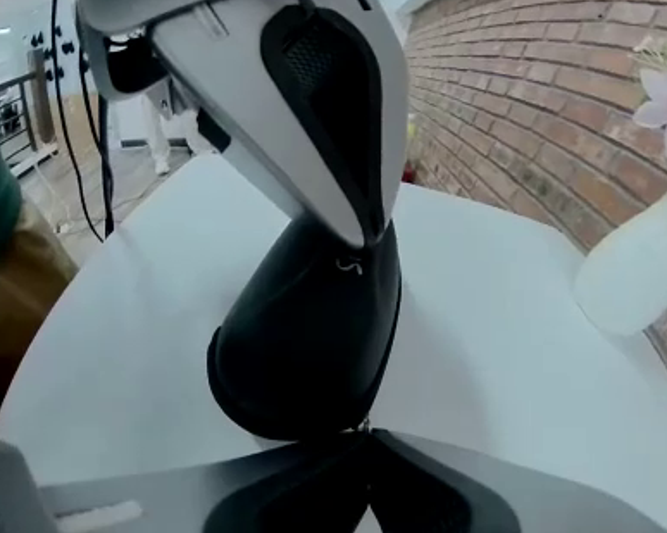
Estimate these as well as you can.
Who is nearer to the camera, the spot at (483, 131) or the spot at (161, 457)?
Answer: The spot at (161, 457).
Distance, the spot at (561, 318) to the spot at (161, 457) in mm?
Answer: 311 mm.
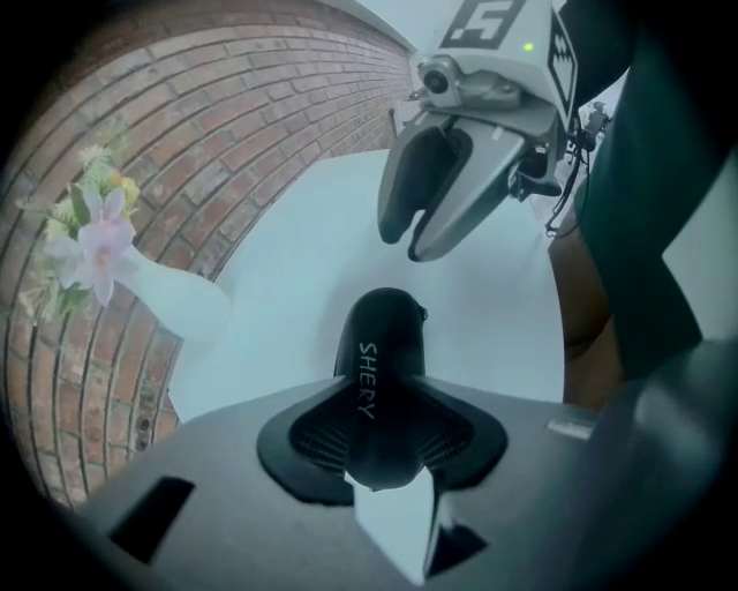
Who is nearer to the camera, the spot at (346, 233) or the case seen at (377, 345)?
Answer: The case seen at (377, 345).
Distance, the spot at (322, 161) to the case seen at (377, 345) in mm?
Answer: 675 mm.
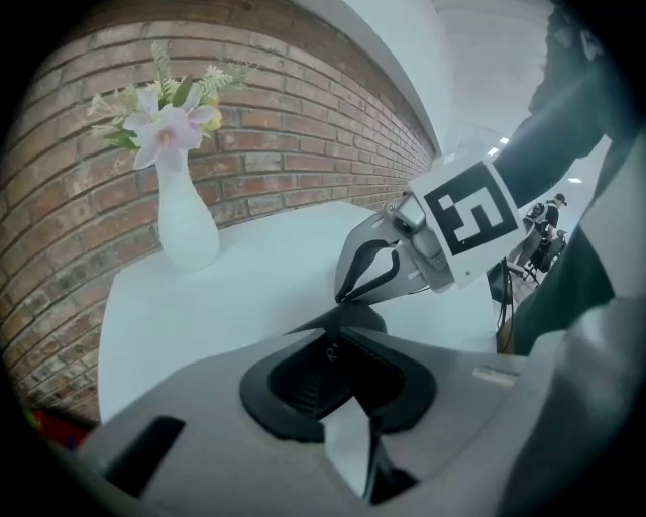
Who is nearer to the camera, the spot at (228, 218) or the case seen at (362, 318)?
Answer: The case seen at (362, 318).
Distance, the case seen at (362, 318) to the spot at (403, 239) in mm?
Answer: 87 mm.
